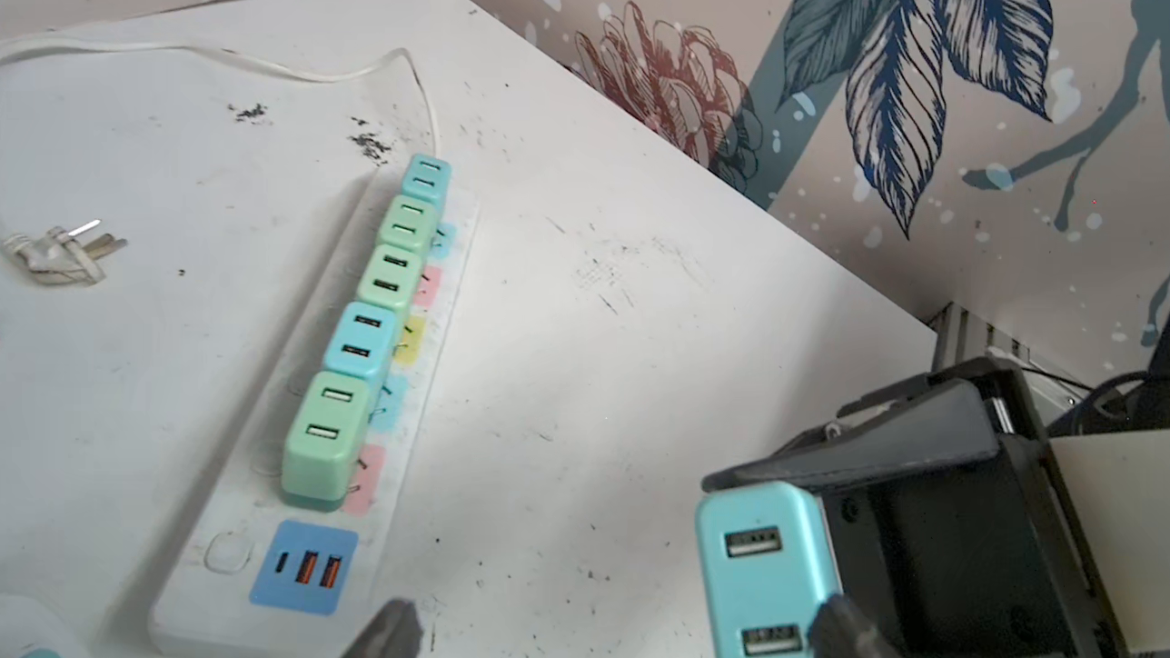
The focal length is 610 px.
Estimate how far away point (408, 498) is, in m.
0.33
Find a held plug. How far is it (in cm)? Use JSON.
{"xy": [758, 593], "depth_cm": 13.2}
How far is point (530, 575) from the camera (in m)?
0.33
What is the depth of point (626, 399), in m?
0.42
